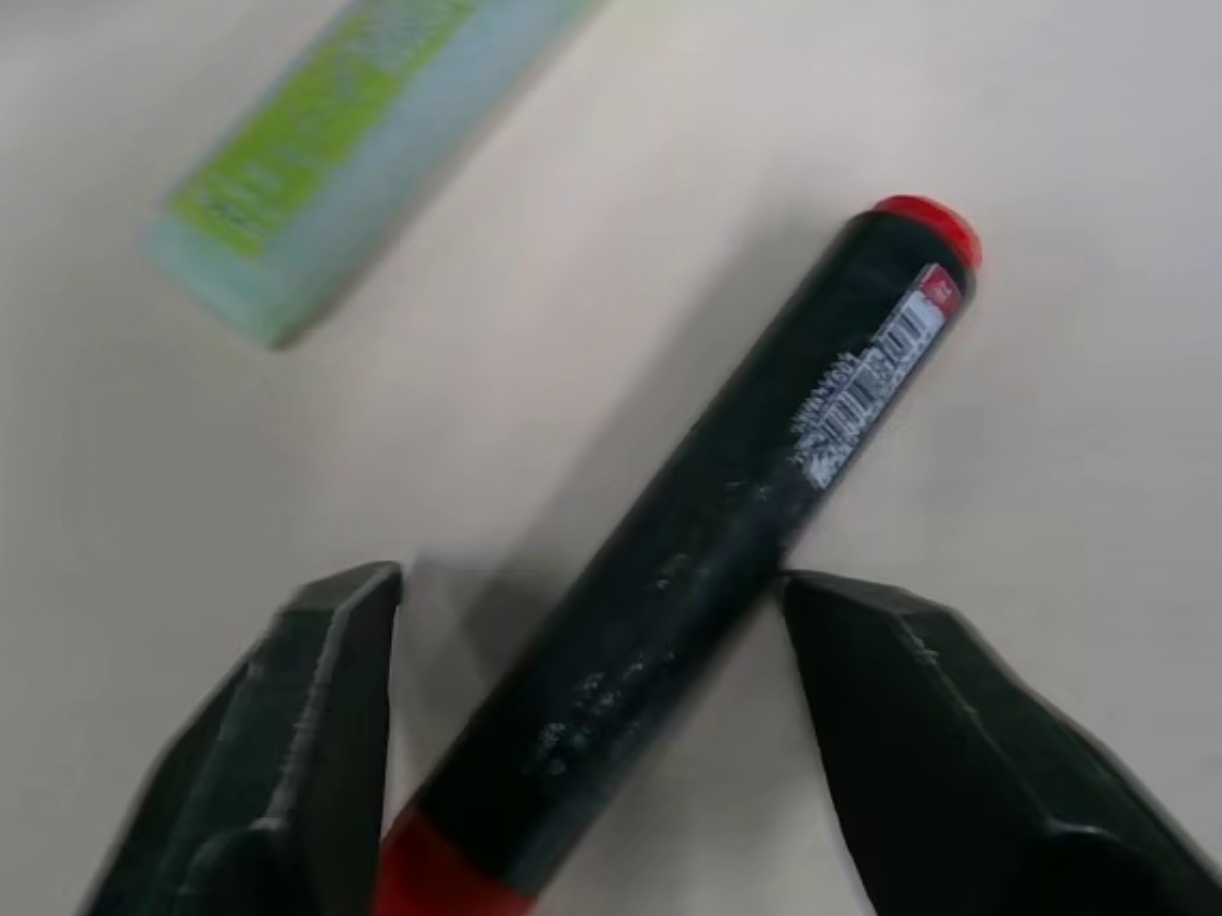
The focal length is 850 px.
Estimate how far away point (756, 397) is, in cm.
10.8
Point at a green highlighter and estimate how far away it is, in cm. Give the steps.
Location: (302, 191)
Endpoints: (304, 56), (435, 173)
Span in the image = sqrt((435 - 304)^2 + (173 - 56)^2) = 176 px
Real span: about 2.5 cm
Distance from the camera = focal length * real span / span in the image = 850 * 2.5 / 176 = 12.1 cm
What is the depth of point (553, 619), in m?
0.10
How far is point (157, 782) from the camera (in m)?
0.06
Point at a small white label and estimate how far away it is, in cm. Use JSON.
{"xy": [844, 405], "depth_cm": 10.7}
